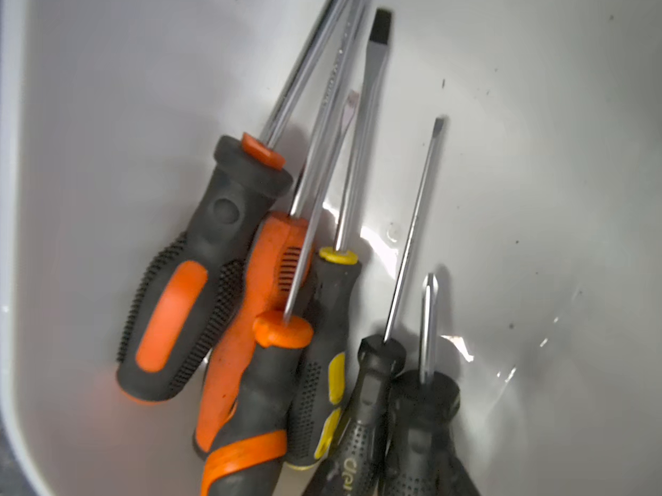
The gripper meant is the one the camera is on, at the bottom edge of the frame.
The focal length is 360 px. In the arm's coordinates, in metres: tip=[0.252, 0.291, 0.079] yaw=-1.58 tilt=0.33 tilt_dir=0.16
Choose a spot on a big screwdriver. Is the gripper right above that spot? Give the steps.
Big screwdriver: pixel (360, 438)
Spot straight below the gripper: (392, 412)
Error right in the picture ≈ -0.012 m
Error up in the picture ≈ -0.012 m
Picture right, in the arm's axes = (cos(yaw), sin(yaw)) = (cos(-1.58), sin(-1.58)) = (-0.009, -1.000)
Picture up, in the arm's axes = (-sin(yaw), cos(yaw)) = (1.000, -0.009)
Move = error right * picture right + error up * picture up = -0.012 * (-0.009, -1.000) + (-0.012) * (1.000, -0.009) = (-0.012, 0.012) m
New position = tip + move = (0.252, 0.291) + (-0.012, 0.012) = (0.240, 0.303) m
Distance to move = sqrt((-0.012)^2 + 0.012^2) = 0.017 m
Lined up (within 0.02 m)? 0.017 < 0.02, so yes
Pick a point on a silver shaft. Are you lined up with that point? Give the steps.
Silver shaft: pixel (438, 122)
Spot straight below the gripper: (392, 412)
Error right in the picture ≈ 0.015 m
Error up in the picture ≈ 0.096 m
Picture right, in the arm's axes = (cos(yaw), sin(yaw)) = (cos(-1.58), sin(-1.58)) = (-0.009, -1.000)
Picture up, in the arm's axes = (-sin(yaw), cos(yaw)) = (1.000, -0.009)
Move = error right * picture right + error up * picture up = 0.015 * (-0.009, -1.000) + 0.096 * (1.000, -0.009) = (0.096, -0.016) m
New position = tip + move = (0.252, 0.291) + (0.096, -0.016) = (0.348, 0.275) m
Distance to move = sqrt(0.096^2 + (-0.016)^2) = 0.097 m
Lined up (within 0.02 m)? 0.097 >= 0.02, so no
